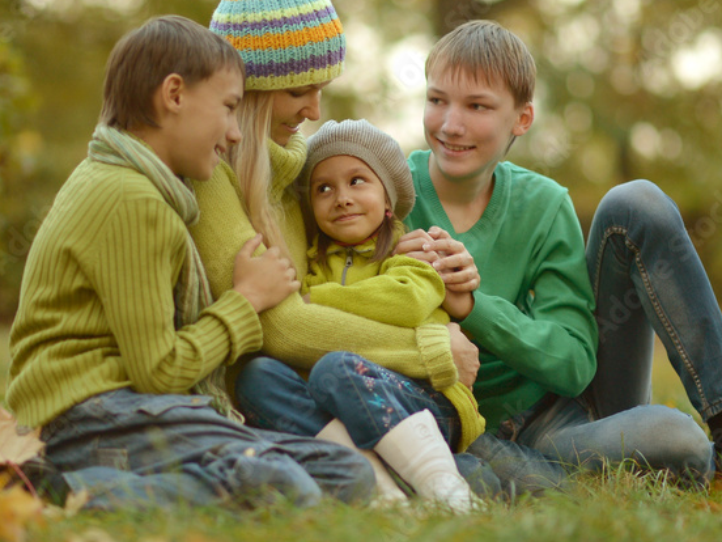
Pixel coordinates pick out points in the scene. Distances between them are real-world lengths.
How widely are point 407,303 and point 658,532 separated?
0.85 meters

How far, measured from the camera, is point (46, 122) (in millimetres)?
11715

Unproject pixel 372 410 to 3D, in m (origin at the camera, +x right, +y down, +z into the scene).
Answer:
(0.03, 0.33, 2.35)

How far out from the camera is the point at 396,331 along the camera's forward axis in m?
2.51

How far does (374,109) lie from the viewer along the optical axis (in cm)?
991

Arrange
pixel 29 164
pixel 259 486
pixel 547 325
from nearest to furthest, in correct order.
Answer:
1. pixel 259 486
2. pixel 547 325
3. pixel 29 164

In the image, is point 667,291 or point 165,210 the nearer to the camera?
point 165,210

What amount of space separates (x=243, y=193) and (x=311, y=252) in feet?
0.99

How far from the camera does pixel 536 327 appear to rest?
2649mm

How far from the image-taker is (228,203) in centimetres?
248

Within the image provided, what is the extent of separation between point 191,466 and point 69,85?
9793 millimetres

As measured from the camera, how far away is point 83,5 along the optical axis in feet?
36.5

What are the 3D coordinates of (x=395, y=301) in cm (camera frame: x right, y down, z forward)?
(9, 8, 250)

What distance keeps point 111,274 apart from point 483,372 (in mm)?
1132

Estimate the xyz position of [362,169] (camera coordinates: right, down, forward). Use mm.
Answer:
(5, -270, 2633)

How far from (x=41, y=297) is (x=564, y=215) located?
1491 mm

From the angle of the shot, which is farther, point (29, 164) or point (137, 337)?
point (29, 164)

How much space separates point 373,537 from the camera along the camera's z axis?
1.82 meters

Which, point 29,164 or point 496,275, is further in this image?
point 29,164

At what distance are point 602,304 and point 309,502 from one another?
3.84 ft

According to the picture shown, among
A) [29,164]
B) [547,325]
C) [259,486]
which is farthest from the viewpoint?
[29,164]

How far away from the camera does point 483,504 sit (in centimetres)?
219

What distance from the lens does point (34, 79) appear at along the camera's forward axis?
35.8 feet
